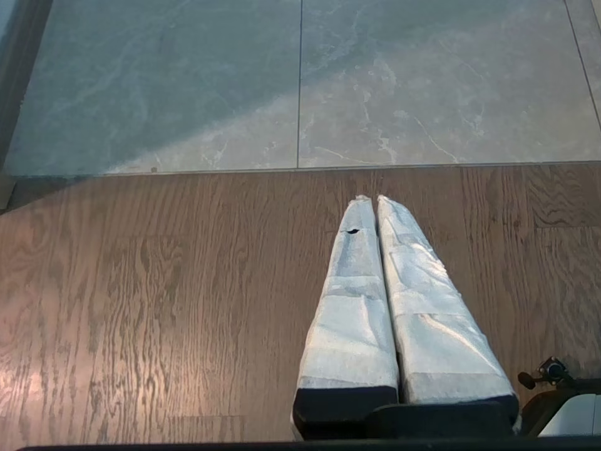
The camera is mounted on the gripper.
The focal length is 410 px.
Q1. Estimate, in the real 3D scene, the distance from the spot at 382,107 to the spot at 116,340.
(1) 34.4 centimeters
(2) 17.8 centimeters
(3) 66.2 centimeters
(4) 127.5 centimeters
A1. (3) 66.2 centimeters

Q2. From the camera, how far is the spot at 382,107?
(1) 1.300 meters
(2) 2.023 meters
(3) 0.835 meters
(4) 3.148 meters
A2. (3) 0.835 meters

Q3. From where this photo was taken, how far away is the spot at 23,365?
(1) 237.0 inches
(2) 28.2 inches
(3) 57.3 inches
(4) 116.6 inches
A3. (2) 28.2 inches

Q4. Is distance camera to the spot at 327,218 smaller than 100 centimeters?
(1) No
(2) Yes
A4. (2) Yes

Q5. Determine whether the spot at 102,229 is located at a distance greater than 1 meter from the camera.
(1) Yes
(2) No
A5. (2) No

